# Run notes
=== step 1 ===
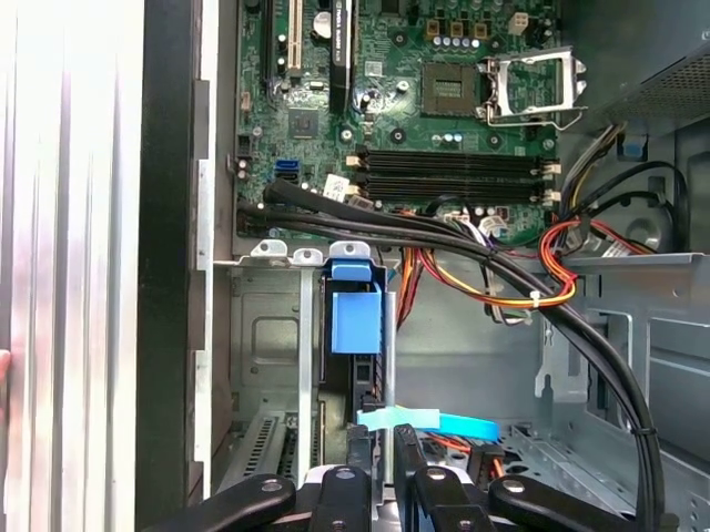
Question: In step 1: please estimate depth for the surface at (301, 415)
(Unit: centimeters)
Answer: 18.9

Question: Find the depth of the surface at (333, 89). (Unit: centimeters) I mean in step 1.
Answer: 27.1

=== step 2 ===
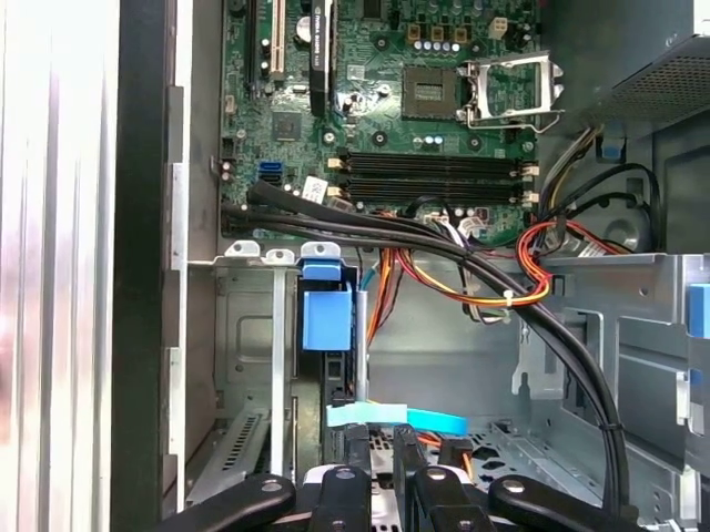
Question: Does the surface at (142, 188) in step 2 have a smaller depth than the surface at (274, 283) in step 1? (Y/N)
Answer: Y

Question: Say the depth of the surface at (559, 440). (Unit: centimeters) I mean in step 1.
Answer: 33.2

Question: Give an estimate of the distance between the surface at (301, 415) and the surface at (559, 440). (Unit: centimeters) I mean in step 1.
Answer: 23.9

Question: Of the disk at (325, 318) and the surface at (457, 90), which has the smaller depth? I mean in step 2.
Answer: disk at (325, 318)

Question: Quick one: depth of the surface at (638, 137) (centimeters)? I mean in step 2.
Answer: 36.2

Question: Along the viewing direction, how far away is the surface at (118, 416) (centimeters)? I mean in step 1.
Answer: 33.5

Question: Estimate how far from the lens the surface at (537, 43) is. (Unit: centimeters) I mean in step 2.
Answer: 34.6

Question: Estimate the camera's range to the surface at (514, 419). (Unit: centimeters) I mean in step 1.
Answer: 35.4

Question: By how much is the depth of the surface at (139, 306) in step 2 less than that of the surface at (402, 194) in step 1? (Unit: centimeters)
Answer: 15.4

